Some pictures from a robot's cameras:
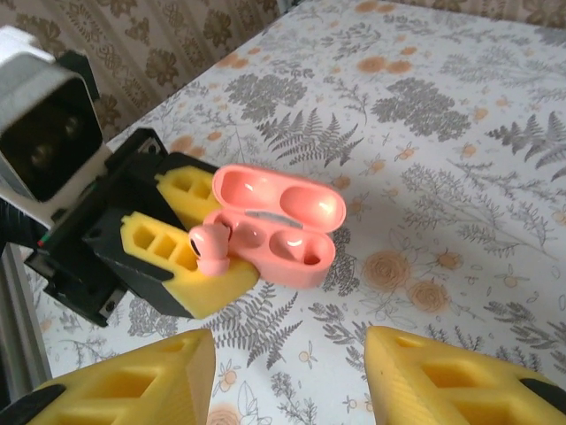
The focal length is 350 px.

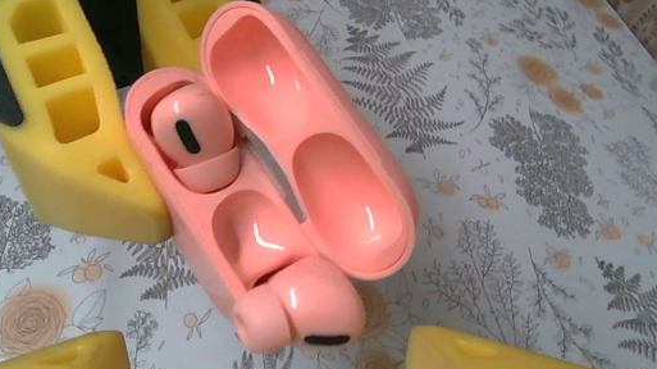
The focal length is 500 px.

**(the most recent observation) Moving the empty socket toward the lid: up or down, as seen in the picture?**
up

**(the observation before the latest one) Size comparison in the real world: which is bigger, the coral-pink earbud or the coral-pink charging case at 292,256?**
coral-pink charging case

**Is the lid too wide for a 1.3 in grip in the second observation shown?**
No.

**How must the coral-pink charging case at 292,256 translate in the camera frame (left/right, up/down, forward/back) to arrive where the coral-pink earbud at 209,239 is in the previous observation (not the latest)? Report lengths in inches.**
left: 1.3; up: 0.4; back: 0.8

